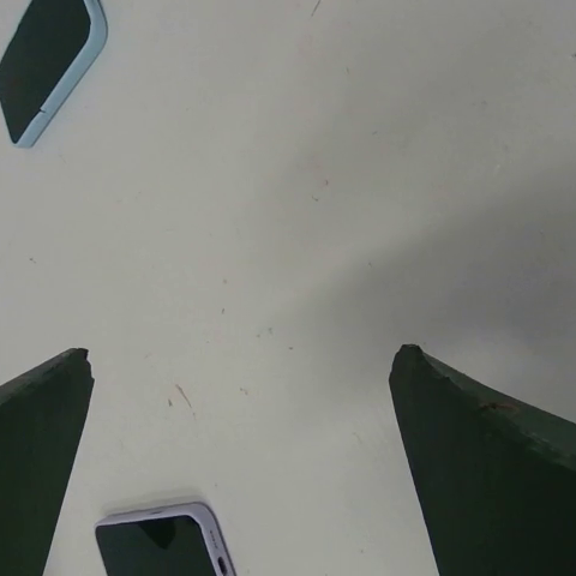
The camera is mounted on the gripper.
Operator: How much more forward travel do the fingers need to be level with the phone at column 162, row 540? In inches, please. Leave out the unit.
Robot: 0.6
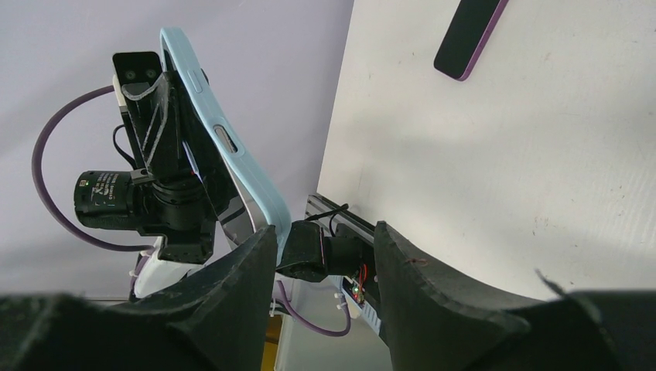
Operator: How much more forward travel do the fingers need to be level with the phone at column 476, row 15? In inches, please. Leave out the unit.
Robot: 12.5
